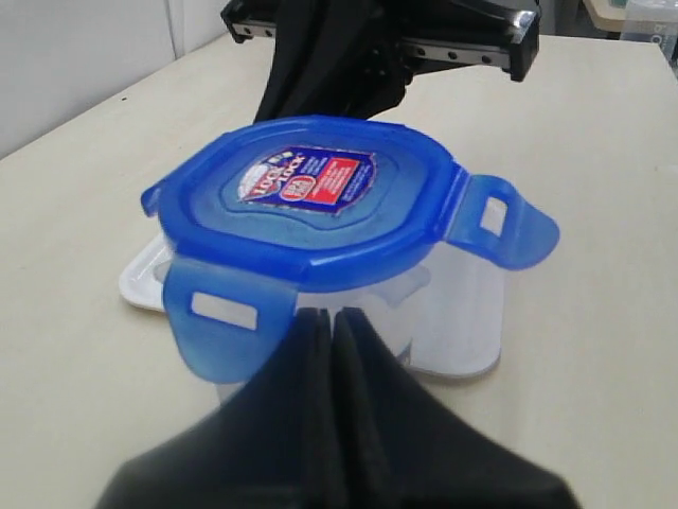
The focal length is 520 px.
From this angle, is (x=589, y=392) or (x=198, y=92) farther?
(x=198, y=92)

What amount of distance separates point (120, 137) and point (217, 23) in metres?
0.407

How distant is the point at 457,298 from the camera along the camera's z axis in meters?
0.352

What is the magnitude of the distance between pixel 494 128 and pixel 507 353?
325 millimetres

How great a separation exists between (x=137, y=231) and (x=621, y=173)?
0.435 m

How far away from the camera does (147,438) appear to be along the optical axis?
0.278 m

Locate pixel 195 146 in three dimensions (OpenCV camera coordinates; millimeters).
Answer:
(-149, -88, 552)

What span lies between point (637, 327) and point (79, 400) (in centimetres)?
34.0

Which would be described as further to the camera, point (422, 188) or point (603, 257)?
point (603, 257)

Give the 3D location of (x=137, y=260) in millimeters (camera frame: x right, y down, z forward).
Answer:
(-148, 22, 388)

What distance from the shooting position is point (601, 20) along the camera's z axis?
1.072 meters

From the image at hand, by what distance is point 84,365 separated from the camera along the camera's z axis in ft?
1.048

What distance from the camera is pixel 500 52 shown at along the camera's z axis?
0.698ft

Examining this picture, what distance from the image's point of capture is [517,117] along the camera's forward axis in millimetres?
598

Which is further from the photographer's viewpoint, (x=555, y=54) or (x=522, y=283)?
(x=555, y=54)

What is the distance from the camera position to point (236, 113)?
24.41 inches

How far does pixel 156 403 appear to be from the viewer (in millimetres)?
296
